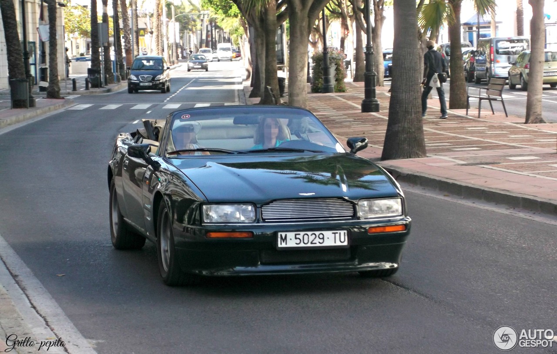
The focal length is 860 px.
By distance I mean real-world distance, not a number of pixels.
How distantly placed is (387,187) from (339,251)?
58 centimetres

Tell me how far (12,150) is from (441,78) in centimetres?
1053

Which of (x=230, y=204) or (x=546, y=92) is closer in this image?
(x=230, y=204)

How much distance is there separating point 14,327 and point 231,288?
1655mm

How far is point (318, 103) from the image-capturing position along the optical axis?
2947cm

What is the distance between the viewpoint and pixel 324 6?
24.1 meters

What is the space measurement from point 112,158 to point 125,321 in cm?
348

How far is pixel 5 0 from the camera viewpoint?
30.1m

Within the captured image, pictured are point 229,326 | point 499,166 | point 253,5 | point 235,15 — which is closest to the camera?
point 229,326

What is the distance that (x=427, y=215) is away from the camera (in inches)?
376

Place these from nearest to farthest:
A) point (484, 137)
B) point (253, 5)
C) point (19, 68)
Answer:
point (484, 137)
point (253, 5)
point (19, 68)

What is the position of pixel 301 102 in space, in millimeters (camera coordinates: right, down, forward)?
(626, -2040, 23578)

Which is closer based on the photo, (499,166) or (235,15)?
(499,166)

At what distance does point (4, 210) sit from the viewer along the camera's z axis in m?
10.2

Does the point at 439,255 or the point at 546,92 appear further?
the point at 546,92

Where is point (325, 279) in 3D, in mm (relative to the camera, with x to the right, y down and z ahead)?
(353, 765, 6434)

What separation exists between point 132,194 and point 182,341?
2.67m

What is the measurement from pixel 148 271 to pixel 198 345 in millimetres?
2162

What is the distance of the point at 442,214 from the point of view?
964 centimetres

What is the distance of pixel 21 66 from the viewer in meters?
30.7

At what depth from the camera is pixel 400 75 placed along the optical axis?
555 inches

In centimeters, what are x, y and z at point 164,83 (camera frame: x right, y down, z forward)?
(-592, -483, 4456)

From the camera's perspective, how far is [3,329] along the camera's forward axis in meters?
4.96
